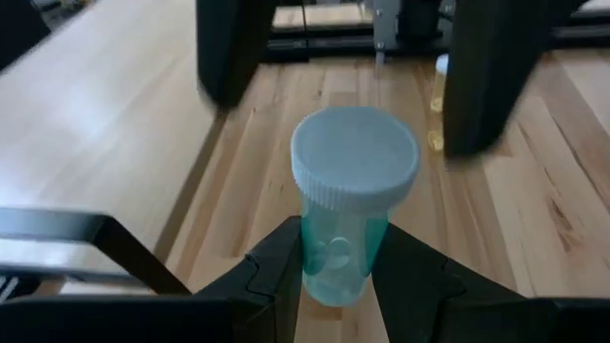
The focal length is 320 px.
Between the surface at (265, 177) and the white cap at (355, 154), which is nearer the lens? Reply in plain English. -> The white cap at (355, 154) sits closer.
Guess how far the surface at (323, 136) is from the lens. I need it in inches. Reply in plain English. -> About 2.8 inches.
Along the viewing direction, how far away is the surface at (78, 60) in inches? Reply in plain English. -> Looks like 9.9 inches.
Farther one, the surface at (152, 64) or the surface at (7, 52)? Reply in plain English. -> Probably the surface at (7, 52).
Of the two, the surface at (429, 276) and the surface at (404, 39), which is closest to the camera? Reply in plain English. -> The surface at (429, 276), it seems.
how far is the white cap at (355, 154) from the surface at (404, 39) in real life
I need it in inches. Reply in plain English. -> Estimated: 17.2 inches.
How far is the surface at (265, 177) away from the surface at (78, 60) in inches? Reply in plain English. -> 7.3 inches or so.
